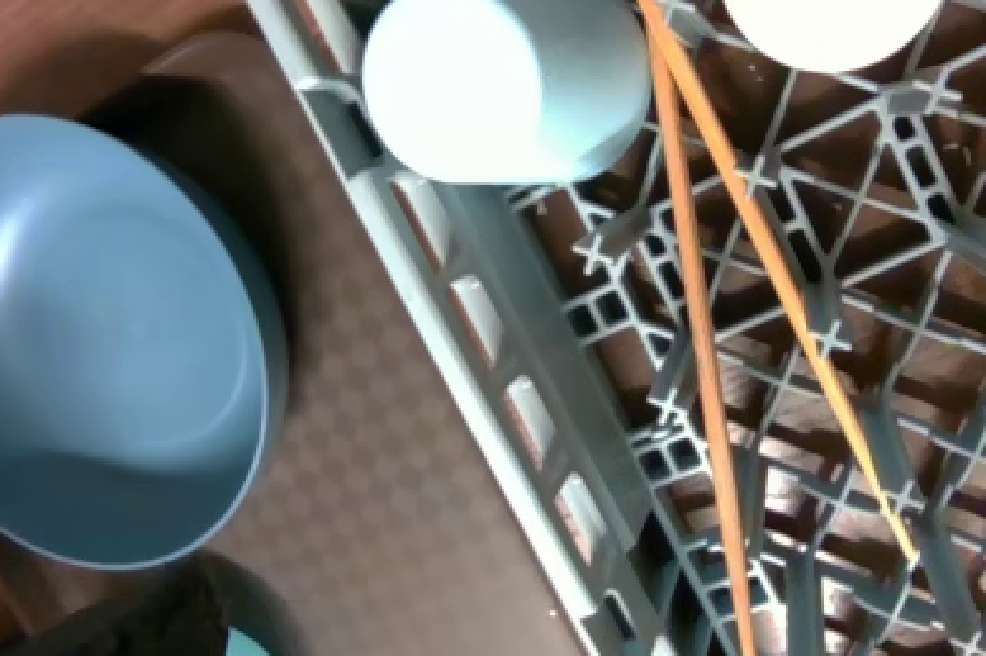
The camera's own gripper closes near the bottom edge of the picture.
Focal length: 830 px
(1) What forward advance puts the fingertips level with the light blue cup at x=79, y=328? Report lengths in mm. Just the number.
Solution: 291
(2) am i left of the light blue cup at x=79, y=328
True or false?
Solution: false
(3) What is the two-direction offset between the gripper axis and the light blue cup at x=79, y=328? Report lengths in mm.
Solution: 259 to the left and 97 down
